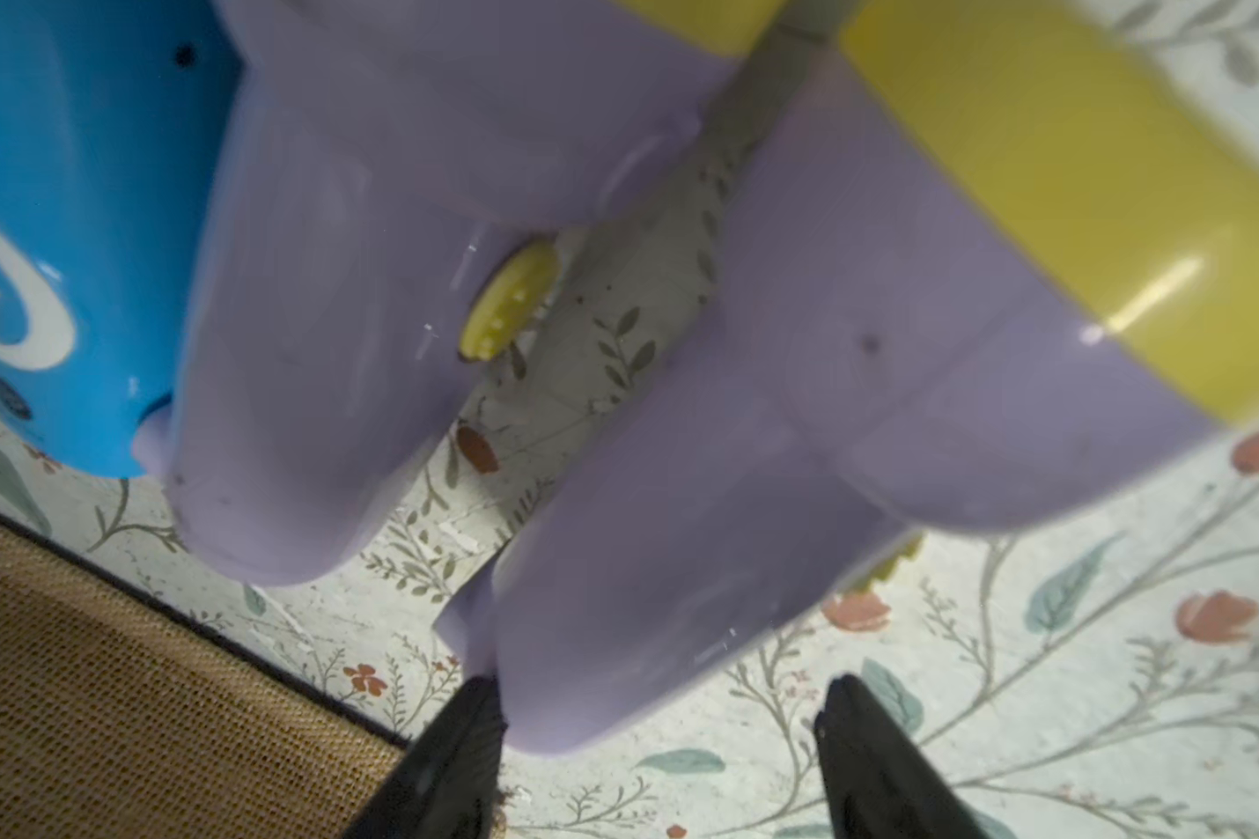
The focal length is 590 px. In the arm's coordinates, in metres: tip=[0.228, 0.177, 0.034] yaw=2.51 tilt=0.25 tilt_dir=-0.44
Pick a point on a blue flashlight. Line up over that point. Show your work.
Blue flashlight: pixel (51, 172)
Spot straight below the gripper: (710, 567)
Error right in the picture ≈ -0.074 m
Error up in the picture ≈ 0.076 m
Picture right, in the arm's axes = (cos(yaw), sin(yaw)) = (cos(2.51), sin(2.51)) = (-0.807, 0.590)
Picture up, in the arm's axes = (-sin(yaw), cos(yaw)) = (-0.590, -0.807)
Move = error right · picture right + error up · picture up = -0.074 · (-0.807, 0.590) + 0.076 · (-0.590, -0.807) = (0.015, -0.105) m
Goal = tip + move = (0.228, 0.177) + (0.015, -0.105) = (0.243, 0.072) m
Distance to move = √(0.015² + (-0.105)²) = 0.106 m
Lined up already (within 0.02 m)? 0.106 ≥ 0.02, so no
